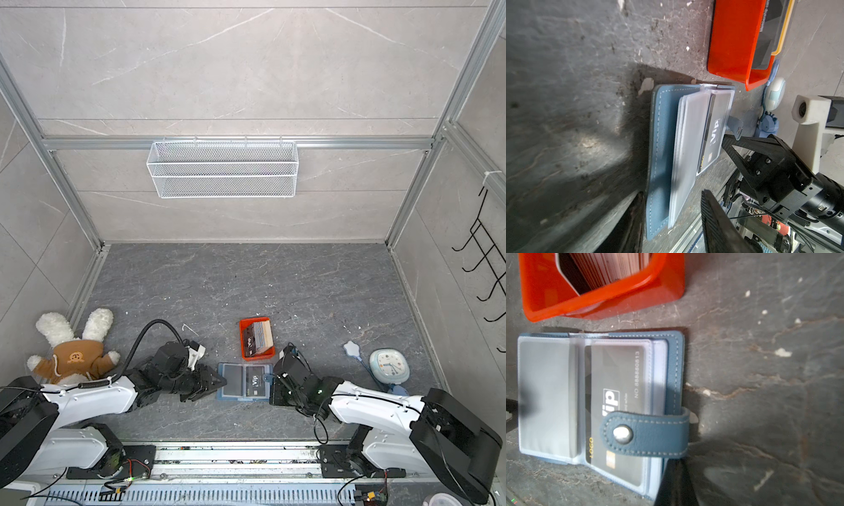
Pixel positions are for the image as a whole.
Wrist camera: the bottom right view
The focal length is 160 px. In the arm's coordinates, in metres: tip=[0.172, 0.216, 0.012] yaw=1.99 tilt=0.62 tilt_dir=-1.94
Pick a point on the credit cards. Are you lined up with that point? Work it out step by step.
Credit cards: at (608, 260)
Going straight down, the gripper lands at: (677, 462)
Offset right in the picture ≈ -0.030 m
Offset up in the picture ≈ 0.111 m
Picture right, in the arm's axes = (cos(yaw), sin(yaw)) = (cos(1.99), sin(1.99)) = (-0.407, 0.913)
Picture up, in the arm's axes = (-sin(yaw), cos(yaw)) = (-0.913, -0.407)
Move = offset right × picture right + offset up × picture up = -0.030 × (-0.407, 0.913) + 0.111 × (-0.913, -0.407) = (-0.089, -0.073) m
Target = tip + move = (0.172, 0.216) + (-0.089, -0.073) = (0.083, 0.143) m
Length of the move = √((-0.089)² + (-0.073)²) = 0.115 m
Lined up (within 0.02 m)? 0.115 ≥ 0.02, so no
